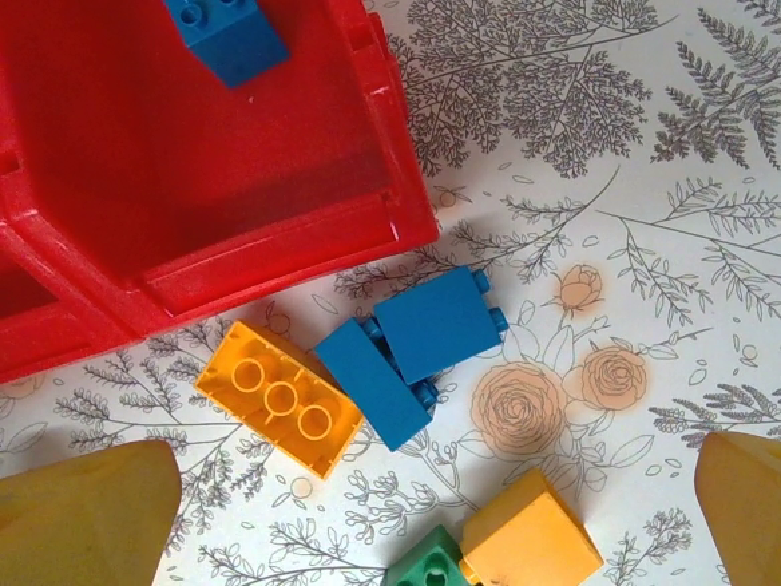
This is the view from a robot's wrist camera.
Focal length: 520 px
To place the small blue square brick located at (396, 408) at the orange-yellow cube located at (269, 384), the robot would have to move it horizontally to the left in the image.
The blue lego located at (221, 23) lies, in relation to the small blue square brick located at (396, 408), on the left side of it in the image.
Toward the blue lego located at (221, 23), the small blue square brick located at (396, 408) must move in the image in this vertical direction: up.
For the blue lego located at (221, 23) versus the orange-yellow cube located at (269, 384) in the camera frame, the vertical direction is up.
